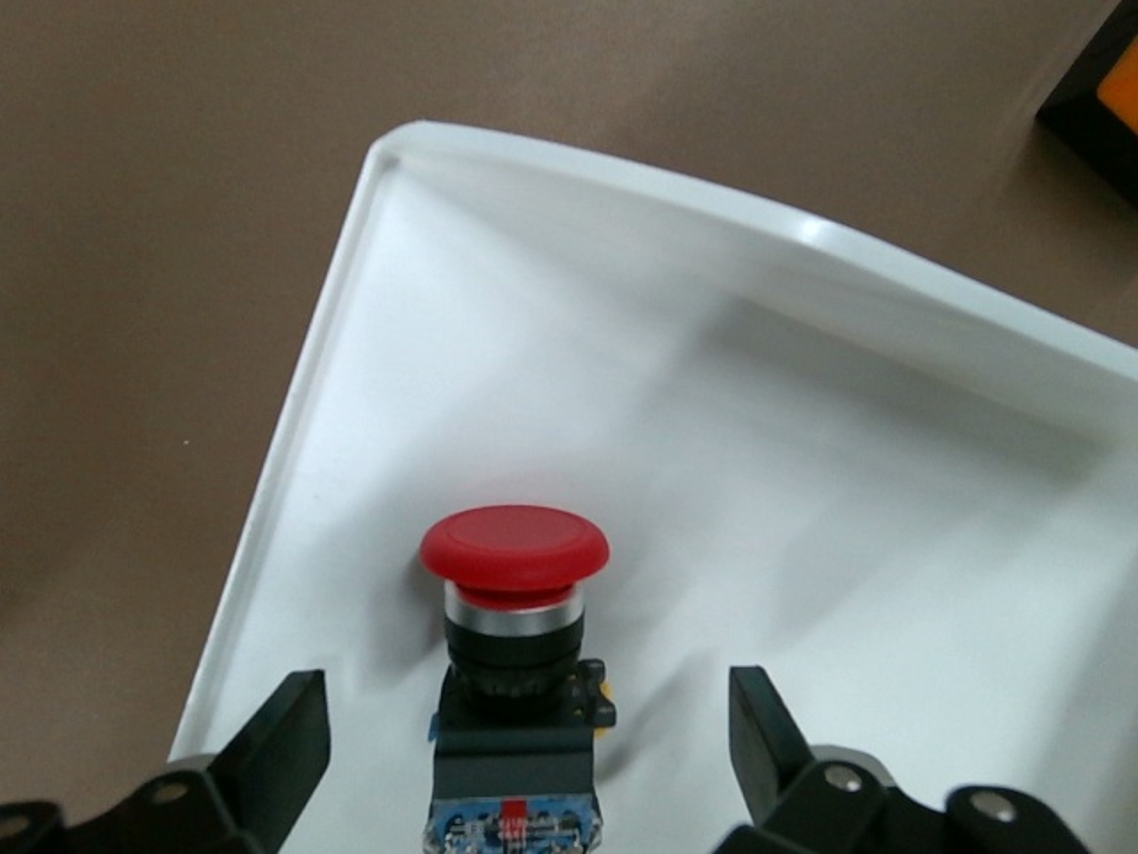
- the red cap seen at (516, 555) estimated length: 4 cm
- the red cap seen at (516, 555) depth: 14 cm
